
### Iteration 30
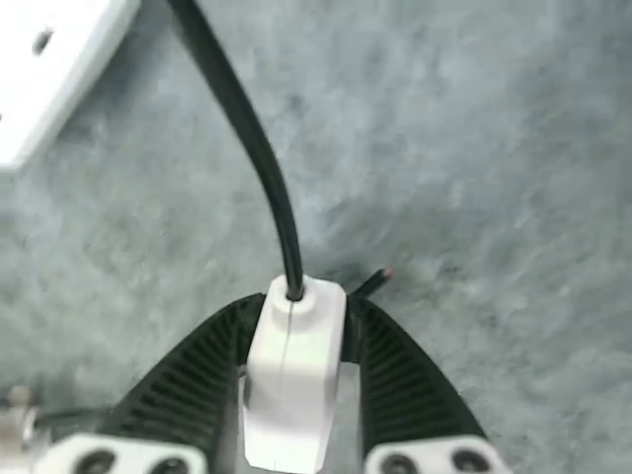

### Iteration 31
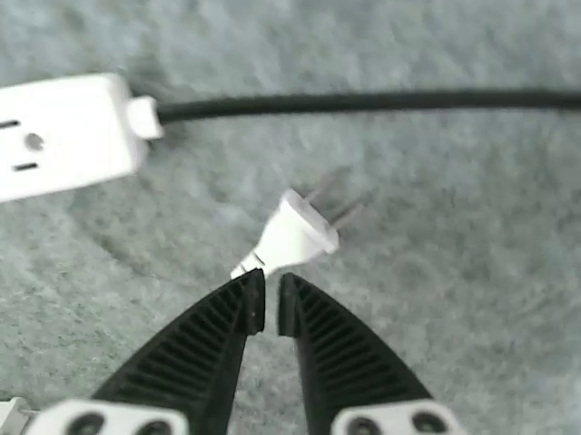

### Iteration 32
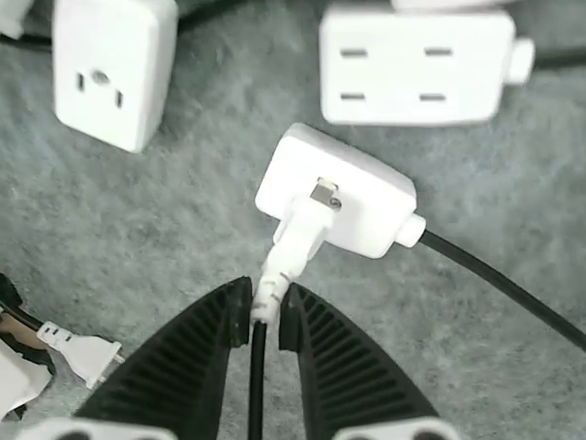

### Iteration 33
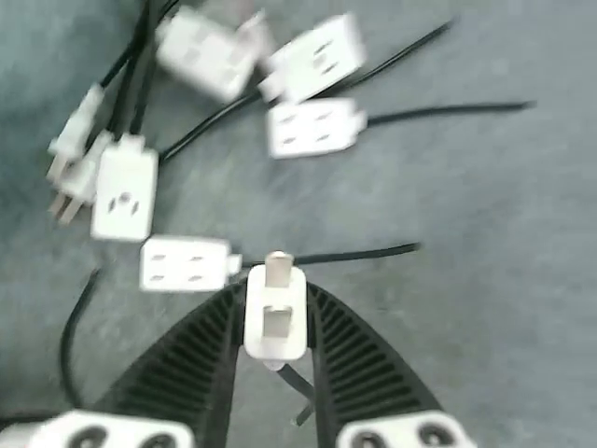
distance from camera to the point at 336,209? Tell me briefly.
Estimated at 283 millimetres.
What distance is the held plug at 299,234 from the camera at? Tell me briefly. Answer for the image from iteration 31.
Roughly 136 millimetres.
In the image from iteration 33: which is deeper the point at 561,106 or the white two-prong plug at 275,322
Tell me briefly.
My answer is the point at 561,106.
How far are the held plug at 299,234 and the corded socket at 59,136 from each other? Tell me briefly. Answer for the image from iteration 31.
My estimate is 76 millimetres.
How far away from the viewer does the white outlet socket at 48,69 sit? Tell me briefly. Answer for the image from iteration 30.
Its depth is about 106 millimetres.
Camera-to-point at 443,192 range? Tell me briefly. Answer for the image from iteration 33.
I'd say 298 millimetres.
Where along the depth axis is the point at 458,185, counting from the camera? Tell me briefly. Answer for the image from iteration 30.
Roughly 128 millimetres.
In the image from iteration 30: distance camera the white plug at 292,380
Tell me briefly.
103 millimetres.
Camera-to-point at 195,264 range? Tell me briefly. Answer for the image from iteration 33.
Looks like 252 millimetres.
